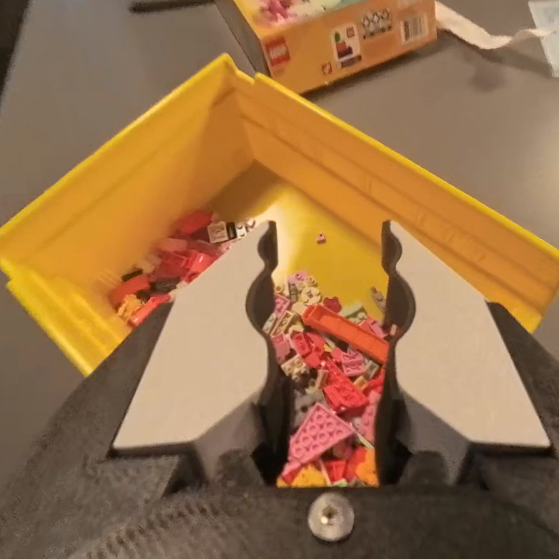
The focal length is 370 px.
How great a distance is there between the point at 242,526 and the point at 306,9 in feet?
1.359

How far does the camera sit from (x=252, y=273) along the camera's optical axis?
0.346 feet

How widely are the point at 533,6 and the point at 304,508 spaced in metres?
0.568

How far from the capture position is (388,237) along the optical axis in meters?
0.122

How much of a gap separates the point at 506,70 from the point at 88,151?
450 millimetres

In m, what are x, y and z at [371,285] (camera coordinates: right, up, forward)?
(0.079, -0.004, 0.300)

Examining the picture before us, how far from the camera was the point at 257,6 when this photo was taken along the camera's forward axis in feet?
1.167

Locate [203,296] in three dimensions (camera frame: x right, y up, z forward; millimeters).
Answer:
(-18, -4, 100)

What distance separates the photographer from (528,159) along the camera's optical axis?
315 mm

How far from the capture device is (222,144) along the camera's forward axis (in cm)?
33.0

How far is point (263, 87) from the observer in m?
0.274

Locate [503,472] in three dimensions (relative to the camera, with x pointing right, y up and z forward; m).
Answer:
(0.036, -0.031, 0.056)

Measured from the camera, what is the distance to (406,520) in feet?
0.162

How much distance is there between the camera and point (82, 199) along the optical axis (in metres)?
0.277

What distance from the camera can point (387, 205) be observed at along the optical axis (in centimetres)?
26.5
